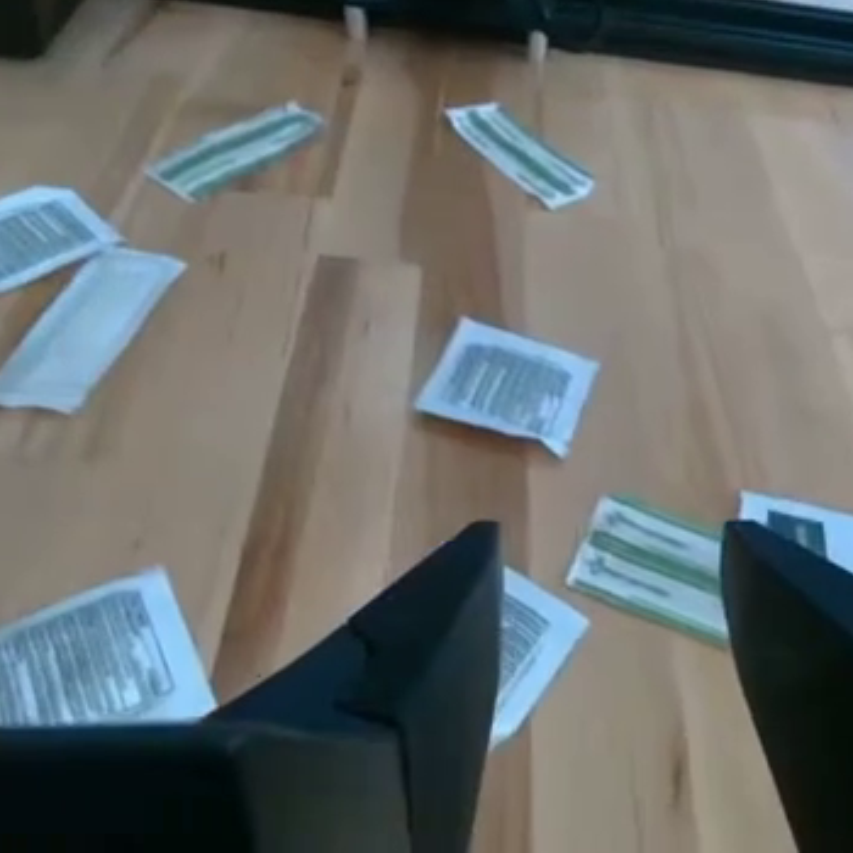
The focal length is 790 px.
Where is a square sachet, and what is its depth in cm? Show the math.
Position in the image: (513, 381)
Edges: (439, 363), (580, 410)
Apparent size = √((580 − 439)² + (410 − 363)²) = 149 px
Physical size ≈ 5.6 cm
Depth = focal length × physical size ÷ apparent size = 790 × 5.6 ÷ 149 = 29.7 cm
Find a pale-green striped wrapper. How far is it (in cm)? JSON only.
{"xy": [649, 564], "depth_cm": 25.9}
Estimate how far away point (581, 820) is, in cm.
20.7
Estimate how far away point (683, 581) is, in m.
0.26
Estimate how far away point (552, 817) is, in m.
0.21
